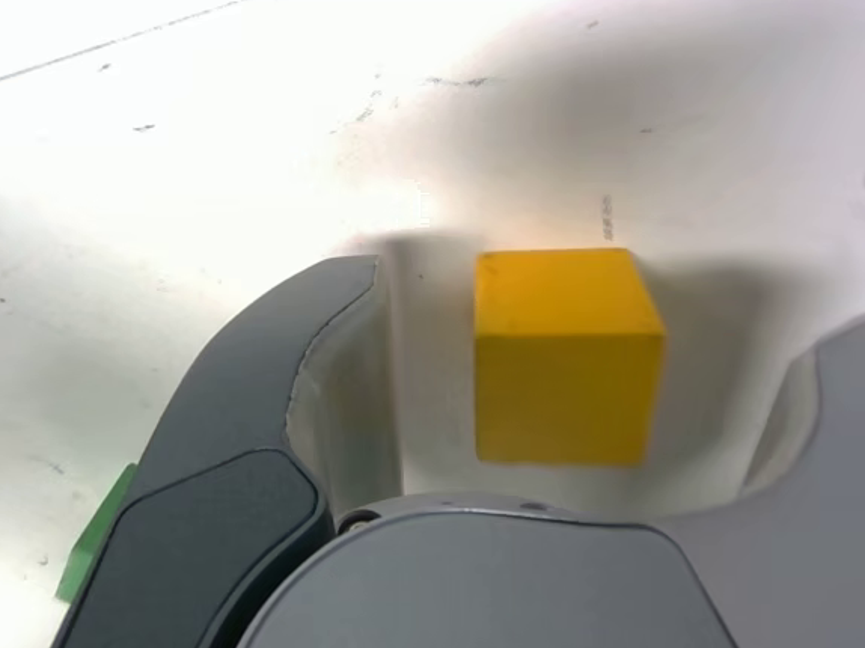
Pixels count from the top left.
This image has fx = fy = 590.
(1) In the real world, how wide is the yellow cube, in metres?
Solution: 0.039 m
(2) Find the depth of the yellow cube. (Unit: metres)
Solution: 0.124 m
